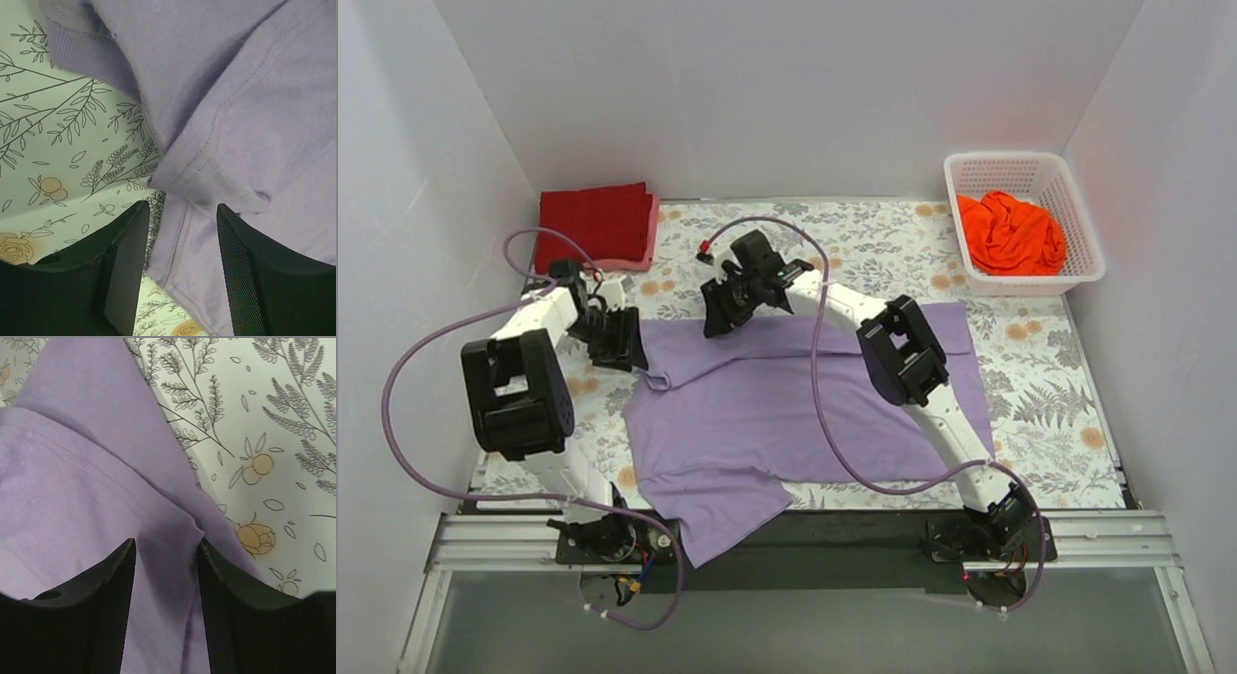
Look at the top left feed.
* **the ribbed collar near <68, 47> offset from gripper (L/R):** 4.7 centimeters to the left.
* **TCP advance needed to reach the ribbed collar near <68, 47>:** 3.3 centimeters.
